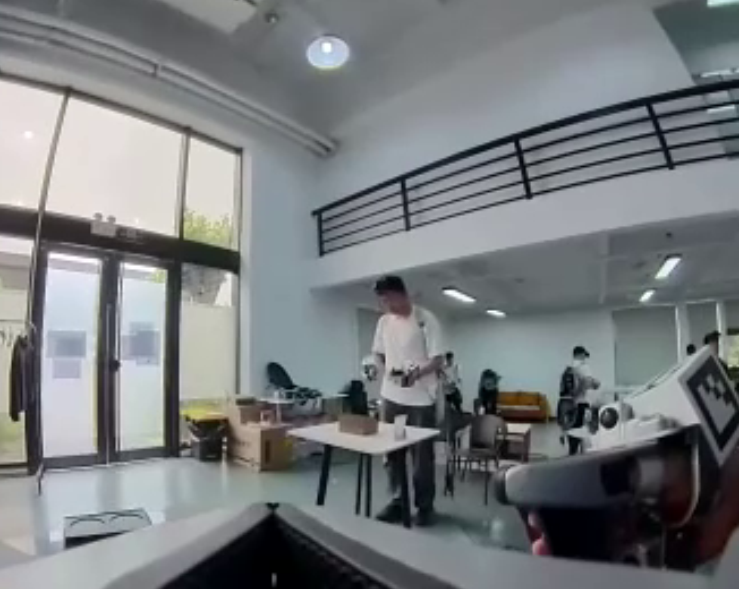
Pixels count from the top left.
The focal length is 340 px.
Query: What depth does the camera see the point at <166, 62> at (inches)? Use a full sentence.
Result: The depth of the point at <166, 62> is 131.4 inches.
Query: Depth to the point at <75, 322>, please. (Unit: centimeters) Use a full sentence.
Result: From where the picture was taken, the point at <75, 322> is about 272.3 centimeters away.
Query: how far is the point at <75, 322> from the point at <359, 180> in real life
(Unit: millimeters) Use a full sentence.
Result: Taking depth into account, the point at <359, 180> and the point at <75, 322> are 4392 millimeters apart.
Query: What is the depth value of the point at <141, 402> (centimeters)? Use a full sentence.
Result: From where the picture was taken, the point at <141, 402> is about 319.7 centimeters away.
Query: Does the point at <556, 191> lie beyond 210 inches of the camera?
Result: no
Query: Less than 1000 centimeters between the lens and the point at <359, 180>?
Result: yes
